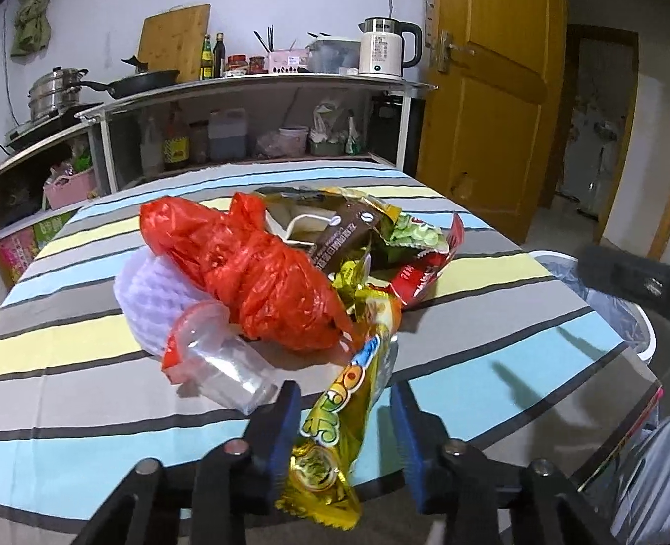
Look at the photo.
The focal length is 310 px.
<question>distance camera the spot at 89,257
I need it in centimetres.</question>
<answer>about 25.0 cm</answer>
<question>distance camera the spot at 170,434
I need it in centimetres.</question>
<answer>about 11.1 cm</answer>
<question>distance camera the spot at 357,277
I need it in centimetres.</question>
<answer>about 18.4 cm</answer>
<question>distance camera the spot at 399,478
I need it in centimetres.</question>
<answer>about 10.1 cm</answer>
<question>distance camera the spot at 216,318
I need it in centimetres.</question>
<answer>about 12.5 cm</answer>
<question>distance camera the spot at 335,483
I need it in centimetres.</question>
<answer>about 8.3 cm</answer>
